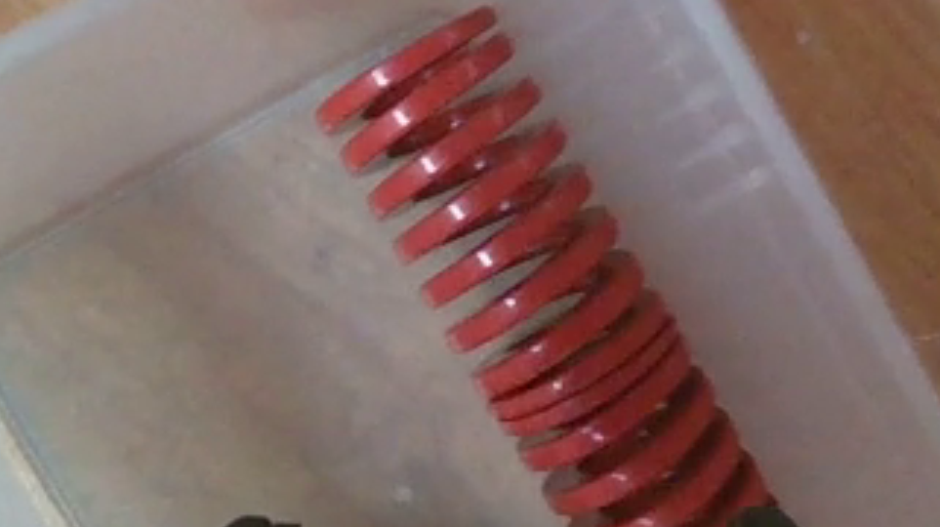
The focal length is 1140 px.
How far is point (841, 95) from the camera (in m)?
0.196
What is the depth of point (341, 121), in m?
0.154
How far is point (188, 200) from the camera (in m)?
0.173
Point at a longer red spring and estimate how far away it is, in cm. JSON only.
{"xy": [604, 399], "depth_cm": 15.2}
